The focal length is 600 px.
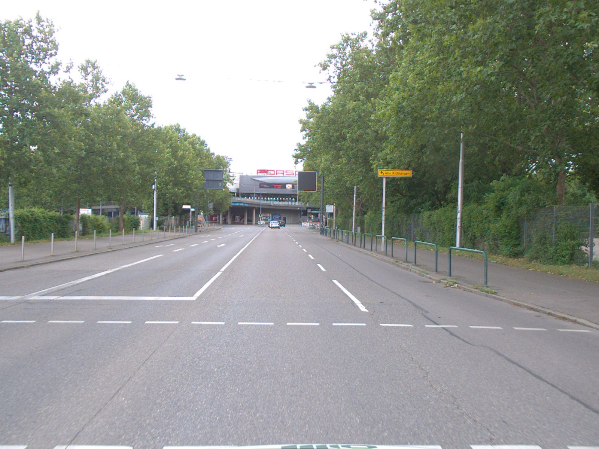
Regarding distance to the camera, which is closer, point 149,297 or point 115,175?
point 149,297

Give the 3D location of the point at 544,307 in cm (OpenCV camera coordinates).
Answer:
(462, 149, 1143)

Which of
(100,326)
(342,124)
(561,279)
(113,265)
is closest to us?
(100,326)

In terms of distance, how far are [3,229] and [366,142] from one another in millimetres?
25354

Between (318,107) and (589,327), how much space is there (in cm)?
4099

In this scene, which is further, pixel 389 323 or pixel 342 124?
pixel 342 124

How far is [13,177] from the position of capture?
2902 cm

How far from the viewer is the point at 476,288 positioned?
14.7 m

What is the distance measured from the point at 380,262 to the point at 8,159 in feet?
57.3

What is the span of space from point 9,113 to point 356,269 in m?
17.6

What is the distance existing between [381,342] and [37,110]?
24.3 m

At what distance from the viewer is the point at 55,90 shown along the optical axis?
2839 cm

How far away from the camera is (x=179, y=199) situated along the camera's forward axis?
68141mm

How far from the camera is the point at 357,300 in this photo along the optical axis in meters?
11.9

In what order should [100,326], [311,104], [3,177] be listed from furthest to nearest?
[311,104] → [3,177] → [100,326]

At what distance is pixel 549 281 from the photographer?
16034 mm

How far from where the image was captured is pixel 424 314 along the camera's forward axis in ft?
34.1

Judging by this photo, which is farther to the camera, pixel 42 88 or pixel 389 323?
pixel 42 88

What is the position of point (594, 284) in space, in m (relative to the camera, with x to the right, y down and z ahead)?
(7.34, 1.44, 15.08)

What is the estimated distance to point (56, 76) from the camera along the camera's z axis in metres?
27.3

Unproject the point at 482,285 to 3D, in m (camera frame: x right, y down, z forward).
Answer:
(4.42, 1.42, 14.67)

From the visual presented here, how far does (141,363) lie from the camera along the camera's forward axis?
6561 mm

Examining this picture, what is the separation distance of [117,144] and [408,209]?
73.0ft
